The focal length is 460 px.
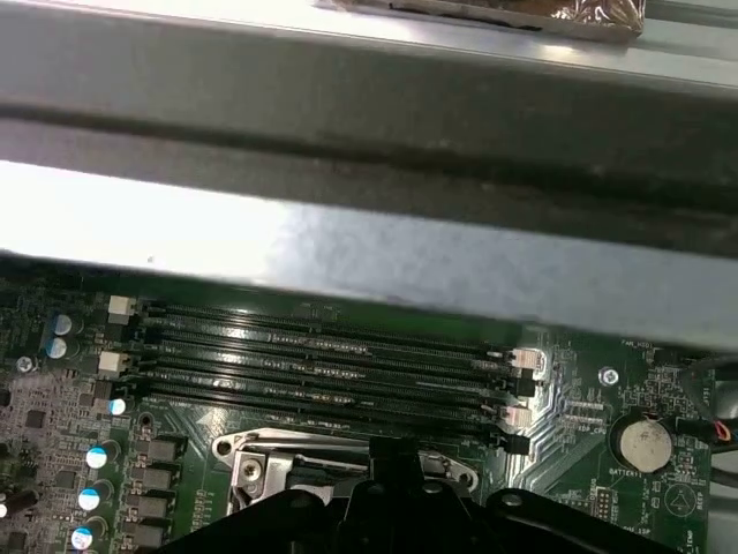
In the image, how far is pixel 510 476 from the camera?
17.6cm

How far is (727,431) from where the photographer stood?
0.159 meters

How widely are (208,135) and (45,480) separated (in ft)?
0.652

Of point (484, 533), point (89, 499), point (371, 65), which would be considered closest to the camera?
point (371, 65)

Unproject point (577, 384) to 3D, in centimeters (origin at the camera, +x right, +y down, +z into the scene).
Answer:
(8.3, 4.1, 18.0)

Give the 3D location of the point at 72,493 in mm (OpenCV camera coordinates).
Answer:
(-113, 81, 173)

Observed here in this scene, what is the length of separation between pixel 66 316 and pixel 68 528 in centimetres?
8.0

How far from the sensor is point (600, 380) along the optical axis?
0.180 meters

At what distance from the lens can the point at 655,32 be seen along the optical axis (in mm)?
220

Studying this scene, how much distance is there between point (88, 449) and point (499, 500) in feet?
0.506

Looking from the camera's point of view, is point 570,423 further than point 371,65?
Yes

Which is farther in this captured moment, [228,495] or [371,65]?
[228,495]

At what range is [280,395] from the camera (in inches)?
6.97

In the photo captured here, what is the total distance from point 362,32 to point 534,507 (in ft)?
0.687

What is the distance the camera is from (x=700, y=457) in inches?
7.01

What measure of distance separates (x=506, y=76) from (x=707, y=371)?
0.659ft

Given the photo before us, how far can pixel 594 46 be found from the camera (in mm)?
219

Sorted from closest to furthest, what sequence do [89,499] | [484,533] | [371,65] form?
[371,65] → [484,533] → [89,499]

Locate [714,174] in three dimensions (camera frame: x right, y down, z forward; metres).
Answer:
(0.026, -0.008, 0.034)

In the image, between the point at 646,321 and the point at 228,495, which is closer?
the point at 646,321

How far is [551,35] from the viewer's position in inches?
8.62

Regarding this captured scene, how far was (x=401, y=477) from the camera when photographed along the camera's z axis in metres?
0.125

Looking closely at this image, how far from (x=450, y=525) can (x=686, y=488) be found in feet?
0.446
